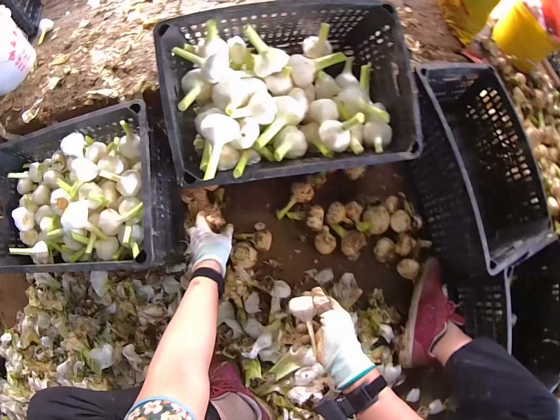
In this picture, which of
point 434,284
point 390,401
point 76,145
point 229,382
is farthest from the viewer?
point 434,284

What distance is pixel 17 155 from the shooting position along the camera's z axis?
1.507 feet

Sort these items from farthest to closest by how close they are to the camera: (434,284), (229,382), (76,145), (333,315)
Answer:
1. (434,284)
2. (229,382)
3. (76,145)
4. (333,315)

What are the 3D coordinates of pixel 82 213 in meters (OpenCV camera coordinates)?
(-0.348, 0.010, 0.425)

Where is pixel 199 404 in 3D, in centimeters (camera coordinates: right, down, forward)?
(-8.0, 22.1, 26.0)

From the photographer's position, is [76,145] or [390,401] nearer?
[390,401]

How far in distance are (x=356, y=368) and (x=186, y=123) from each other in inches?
20.46

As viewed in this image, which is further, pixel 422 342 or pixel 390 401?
pixel 422 342

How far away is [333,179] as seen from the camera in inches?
35.54

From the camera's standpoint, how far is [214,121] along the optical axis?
420 mm

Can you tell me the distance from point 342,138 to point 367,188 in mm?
219

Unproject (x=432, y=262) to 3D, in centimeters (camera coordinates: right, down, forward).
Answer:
(34.5, 11.9, 57.4)

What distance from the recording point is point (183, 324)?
363 millimetres

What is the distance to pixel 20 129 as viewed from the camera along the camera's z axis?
543 mm

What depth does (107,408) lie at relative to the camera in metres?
0.23

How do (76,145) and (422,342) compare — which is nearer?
(76,145)

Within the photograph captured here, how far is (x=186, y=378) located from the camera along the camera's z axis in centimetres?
27.9

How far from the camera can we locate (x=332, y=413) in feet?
1.07

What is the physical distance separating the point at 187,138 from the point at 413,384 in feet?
2.73

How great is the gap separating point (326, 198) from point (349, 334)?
22.08 inches

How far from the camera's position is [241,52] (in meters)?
0.49

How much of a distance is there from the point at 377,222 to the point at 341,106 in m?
0.26

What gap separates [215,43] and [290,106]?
184 millimetres
